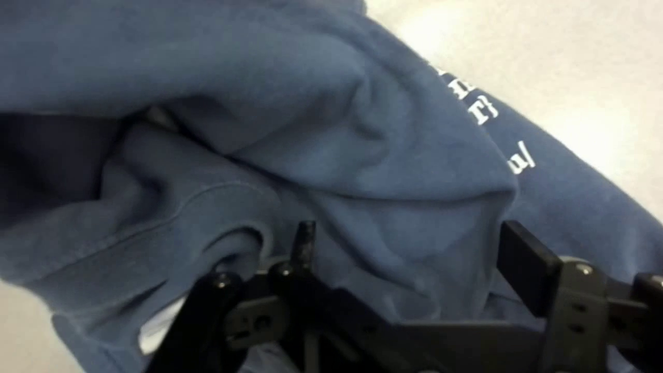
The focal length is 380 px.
**The point at (566, 281) vs the point at (178, 126): is the first one farther from the camera?
(1) Yes
(2) No**
(2) No

**The point at (508, 230) vs the point at (643, 43): is the first one farther from the camera?
(1) Yes
(2) No**
(2) No

**At what distance from the camera does the point at (286, 154) appear?
(1) 153 mm
(2) 272 mm**
(1) 153 mm

**How far does the point at (296, 155) lie from the point of view of this shot?
(1) 153 mm
(2) 100 mm**
(1) 153 mm

**Camera-to-point at (353, 190) range?
(1) 87 mm
(2) 157 mm**
(2) 157 mm

**distance the point at (643, 43) and the point at (178, 126)
(1) 122 mm
(2) 241 mm**
(2) 241 mm

**Measure the point at (296, 155) to the point at (566, 281), straight line.
(1) 423 mm
(2) 49 mm
(3) 207 mm
(4) 101 mm**
(4) 101 mm

